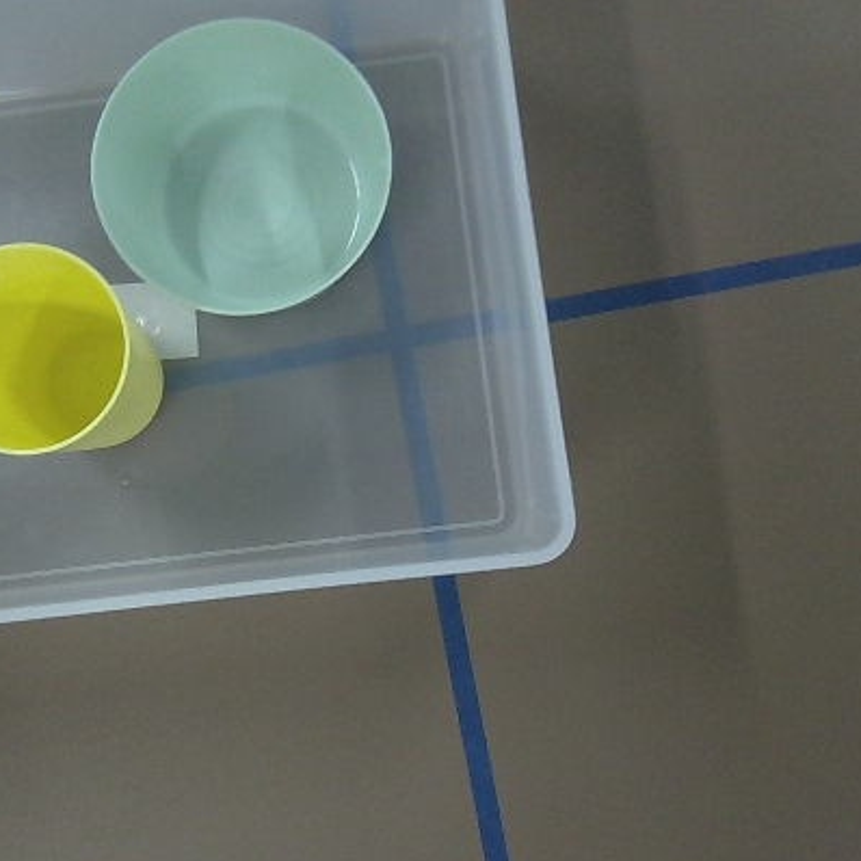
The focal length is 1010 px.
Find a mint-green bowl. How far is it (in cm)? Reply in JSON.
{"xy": [241, 141], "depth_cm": 43.7}
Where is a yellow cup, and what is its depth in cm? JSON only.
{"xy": [37, 364], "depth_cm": 42.8}
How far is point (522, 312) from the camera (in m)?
0.35
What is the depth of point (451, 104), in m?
0.43
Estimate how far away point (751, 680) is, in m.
0.42
